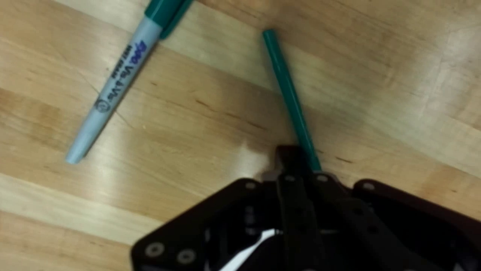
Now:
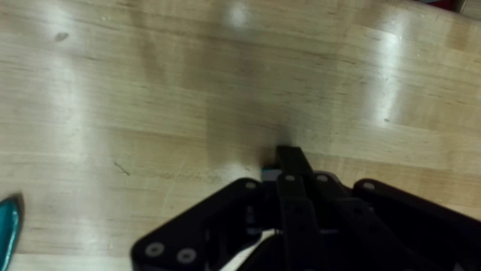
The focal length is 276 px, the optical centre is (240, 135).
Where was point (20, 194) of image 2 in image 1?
out of view
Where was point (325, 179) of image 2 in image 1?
on the gripper
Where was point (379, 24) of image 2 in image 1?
out of view
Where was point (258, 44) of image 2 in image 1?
out of view
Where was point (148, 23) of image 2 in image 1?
out of view
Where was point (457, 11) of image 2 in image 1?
out of view
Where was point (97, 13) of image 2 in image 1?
out of view
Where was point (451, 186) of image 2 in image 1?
out of view
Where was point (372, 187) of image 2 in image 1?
on the gripper
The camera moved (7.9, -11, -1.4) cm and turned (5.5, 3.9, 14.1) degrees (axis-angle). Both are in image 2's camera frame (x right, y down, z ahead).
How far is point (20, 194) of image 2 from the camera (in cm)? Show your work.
Same point in image 1: out of view, so can't triangulate
Estimated depth ≈ 14.6 cm
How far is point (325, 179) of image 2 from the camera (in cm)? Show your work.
Same point in image 1: it moves with the camera, so can't triangulate
Estimated depth ≈ 12.6 cm
